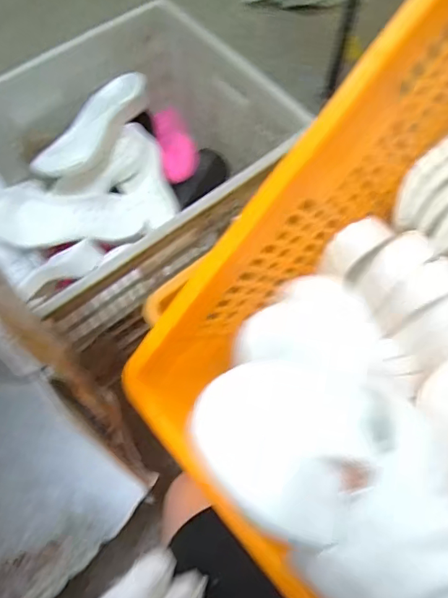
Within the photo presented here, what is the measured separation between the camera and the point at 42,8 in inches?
62.12

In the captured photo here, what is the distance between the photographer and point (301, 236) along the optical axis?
56.4cm

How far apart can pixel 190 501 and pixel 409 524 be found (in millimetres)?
268

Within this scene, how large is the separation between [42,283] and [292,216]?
1.307 ft

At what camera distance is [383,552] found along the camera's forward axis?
27.8cm

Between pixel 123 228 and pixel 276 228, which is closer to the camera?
pixel 276 228

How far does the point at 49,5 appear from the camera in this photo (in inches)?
62.98

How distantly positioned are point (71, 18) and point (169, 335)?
159.6 cm

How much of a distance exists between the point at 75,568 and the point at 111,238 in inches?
22.93

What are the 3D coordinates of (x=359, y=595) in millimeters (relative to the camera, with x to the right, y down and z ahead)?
(81, 177, 281)

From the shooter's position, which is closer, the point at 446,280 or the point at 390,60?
the point at 390,60

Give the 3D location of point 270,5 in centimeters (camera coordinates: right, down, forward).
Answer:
(15.7, -99.8, 159.9)

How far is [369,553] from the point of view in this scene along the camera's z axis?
280mm

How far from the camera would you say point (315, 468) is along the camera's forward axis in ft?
1.052

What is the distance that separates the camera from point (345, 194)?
55.2 cm

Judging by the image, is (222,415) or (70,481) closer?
(222,415)

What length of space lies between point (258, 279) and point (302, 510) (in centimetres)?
29.0

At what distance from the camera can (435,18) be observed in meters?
0.395

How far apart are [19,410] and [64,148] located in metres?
0.578

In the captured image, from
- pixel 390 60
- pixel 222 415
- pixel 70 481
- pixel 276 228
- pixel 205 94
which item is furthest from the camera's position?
pixel 205 94

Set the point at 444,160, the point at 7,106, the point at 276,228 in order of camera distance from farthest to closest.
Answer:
the point at 7,106
the point at 444,160
the point at 276,228

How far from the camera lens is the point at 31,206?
2.807 feet

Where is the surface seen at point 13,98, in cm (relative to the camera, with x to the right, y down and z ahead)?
(-41.0, -39.0, 91.7)
